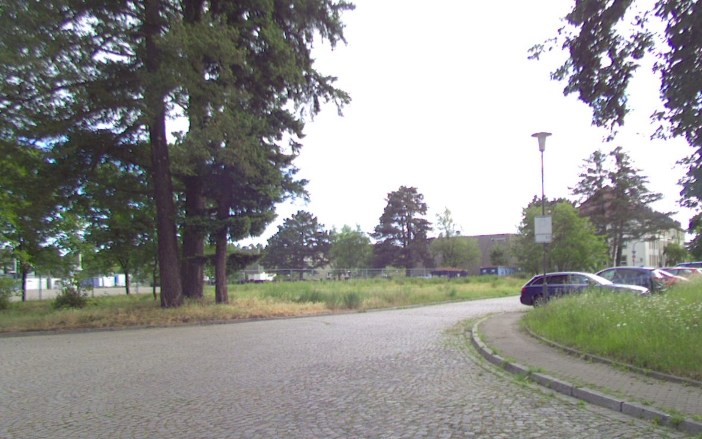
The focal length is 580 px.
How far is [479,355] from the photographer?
11810mm

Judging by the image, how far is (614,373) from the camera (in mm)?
8420

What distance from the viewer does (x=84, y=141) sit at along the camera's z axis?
2171 cm

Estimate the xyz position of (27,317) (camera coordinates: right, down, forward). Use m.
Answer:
(-13.03, 3.86, 23.73)

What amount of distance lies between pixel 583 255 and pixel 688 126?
72.5 m

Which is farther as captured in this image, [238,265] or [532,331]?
[238,265]

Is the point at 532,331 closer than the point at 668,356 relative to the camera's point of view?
No

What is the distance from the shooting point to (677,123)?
24.4 feet

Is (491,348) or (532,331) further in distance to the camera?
(532,331)

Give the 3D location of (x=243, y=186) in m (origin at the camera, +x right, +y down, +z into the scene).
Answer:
(-4.08, -1.20, 22.52)

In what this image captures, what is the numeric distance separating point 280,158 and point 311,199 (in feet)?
32.4

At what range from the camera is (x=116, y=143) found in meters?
20.9

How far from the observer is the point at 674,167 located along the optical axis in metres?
6.85

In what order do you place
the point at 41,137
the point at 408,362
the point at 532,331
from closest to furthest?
the point at 408,362, the point at 532,331, the point at 41,137

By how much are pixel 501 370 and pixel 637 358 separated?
83.4 inches

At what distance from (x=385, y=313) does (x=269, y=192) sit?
7.74m

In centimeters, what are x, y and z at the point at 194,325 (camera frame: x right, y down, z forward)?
(-538, 356, 2005)

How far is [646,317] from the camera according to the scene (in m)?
11.9

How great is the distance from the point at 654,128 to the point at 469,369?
4702 mm

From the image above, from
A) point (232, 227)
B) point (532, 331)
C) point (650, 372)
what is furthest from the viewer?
point (232, 227)

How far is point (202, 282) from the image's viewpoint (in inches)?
981

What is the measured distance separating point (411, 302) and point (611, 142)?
21336mm

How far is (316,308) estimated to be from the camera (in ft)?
77.5
